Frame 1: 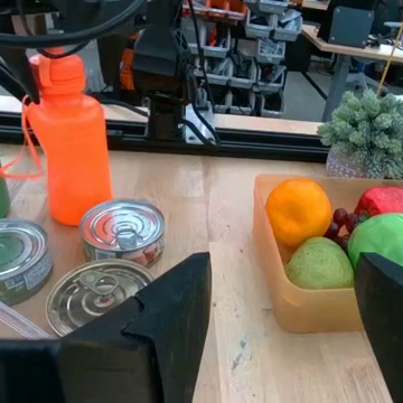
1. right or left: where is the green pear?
Right.
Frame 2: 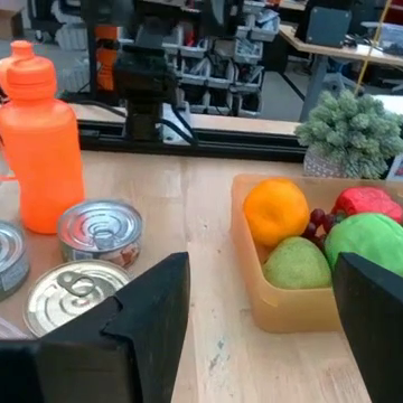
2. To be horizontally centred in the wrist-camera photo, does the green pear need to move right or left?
Left.
